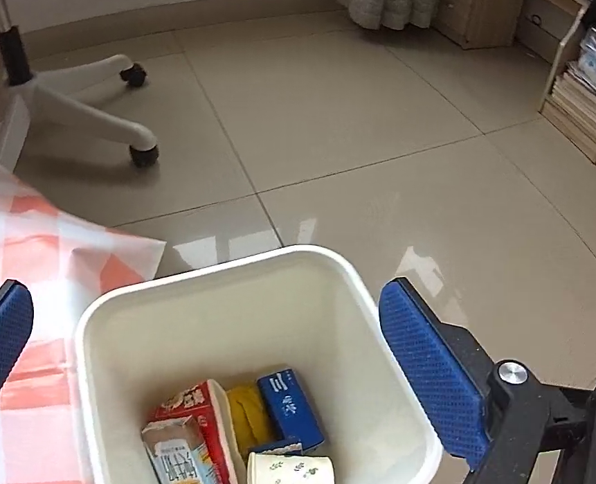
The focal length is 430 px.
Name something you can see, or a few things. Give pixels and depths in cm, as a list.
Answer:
- milk carton (185, 476): 37.4 cm
- red noodle tub (202, 414): 40.6 cm
- blue box (292, 404): 47.5 cm
- paper cup (289, 480): 37.3 cm
- bin (403, 414): 29.8 cm

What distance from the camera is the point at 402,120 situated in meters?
0.957

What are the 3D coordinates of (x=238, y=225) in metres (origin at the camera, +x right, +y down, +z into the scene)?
(-0.100, -0.028, 0.716)

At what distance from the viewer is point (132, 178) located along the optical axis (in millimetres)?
753

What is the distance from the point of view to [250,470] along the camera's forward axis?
37.7cm

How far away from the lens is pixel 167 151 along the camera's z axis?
2.657 ft

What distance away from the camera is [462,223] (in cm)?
77.1

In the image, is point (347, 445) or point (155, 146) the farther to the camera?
point (155, 146)

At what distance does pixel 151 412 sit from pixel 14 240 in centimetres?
23.8

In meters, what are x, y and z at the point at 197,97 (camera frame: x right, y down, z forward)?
(-0.231, -0.338, 0.938)

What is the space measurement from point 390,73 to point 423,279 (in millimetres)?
652

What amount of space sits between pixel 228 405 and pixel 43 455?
0.230m

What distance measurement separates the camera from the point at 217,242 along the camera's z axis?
0.687 meters

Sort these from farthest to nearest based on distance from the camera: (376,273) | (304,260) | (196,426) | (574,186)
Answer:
(574,186) > (376,273) > (196,426) > (304,260)

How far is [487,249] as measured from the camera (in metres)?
0.738

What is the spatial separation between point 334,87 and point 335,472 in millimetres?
862

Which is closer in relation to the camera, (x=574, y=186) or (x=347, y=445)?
(x=347, y=445)

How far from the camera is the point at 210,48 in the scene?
1098 millimetres
